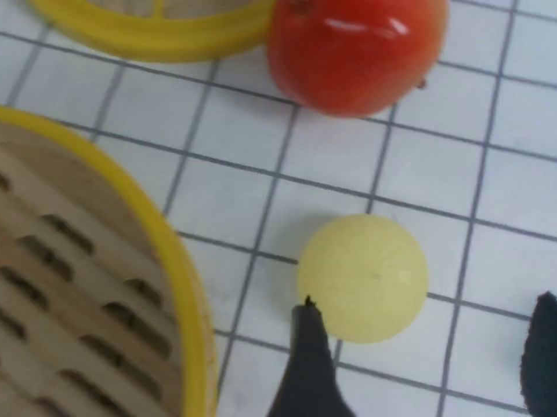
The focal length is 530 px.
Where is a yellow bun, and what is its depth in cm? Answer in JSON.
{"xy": [362, 273], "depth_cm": 20.7}
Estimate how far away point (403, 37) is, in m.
0.20
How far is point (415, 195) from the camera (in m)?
0.25
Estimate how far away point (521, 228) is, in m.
0.24
